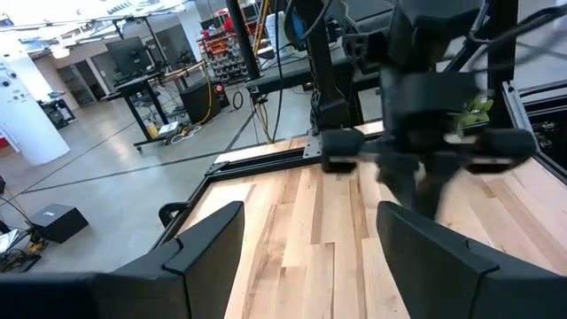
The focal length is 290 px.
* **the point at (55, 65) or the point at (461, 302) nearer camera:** The point at (461, 302).
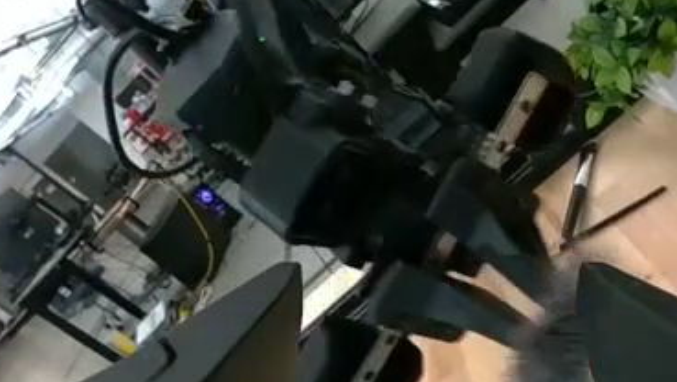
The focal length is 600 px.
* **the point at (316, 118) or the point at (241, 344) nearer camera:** The point at (241, 344).
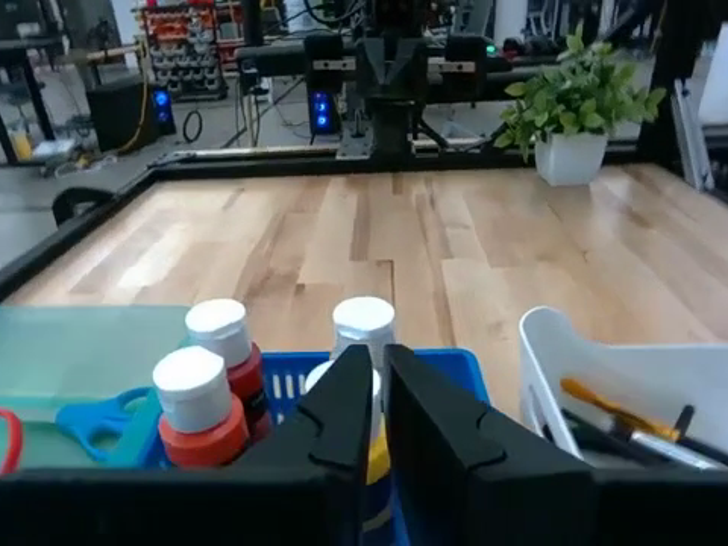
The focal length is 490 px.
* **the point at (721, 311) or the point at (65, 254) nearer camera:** The point at (721, 311).
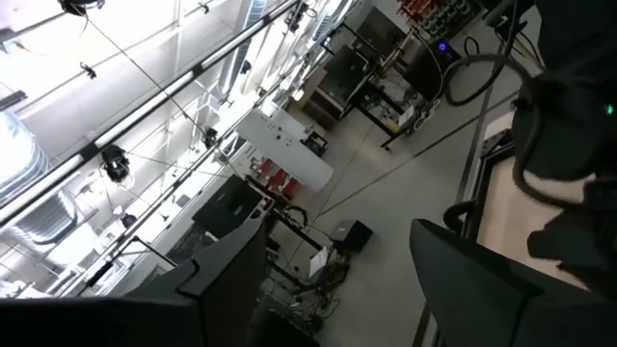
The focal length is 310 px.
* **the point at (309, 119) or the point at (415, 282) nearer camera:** The point at (415, 282).
